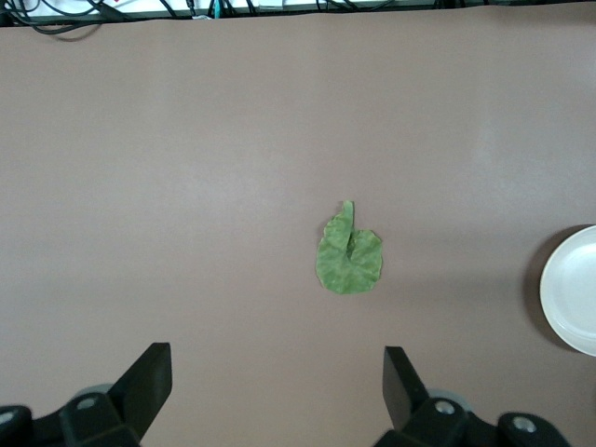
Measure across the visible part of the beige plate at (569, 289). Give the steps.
True size ≈ 15.8 cm
Edges: (567, 237), (567, 344)
Size in the image = 344 − 237 = 107 px
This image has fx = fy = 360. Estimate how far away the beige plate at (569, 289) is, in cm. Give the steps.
Depth = focal length × true size ÷ size in the image = 360 × 15.8 ÷ 107 = 53.2 cm
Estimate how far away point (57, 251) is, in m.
0.614
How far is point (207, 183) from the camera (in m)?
0.589
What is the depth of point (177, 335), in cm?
60.4
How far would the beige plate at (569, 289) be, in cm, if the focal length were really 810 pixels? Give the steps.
Depth = focal length × true size ÷ size in the image = 810 × 15.8 ÷ 107 = 119.6 cm
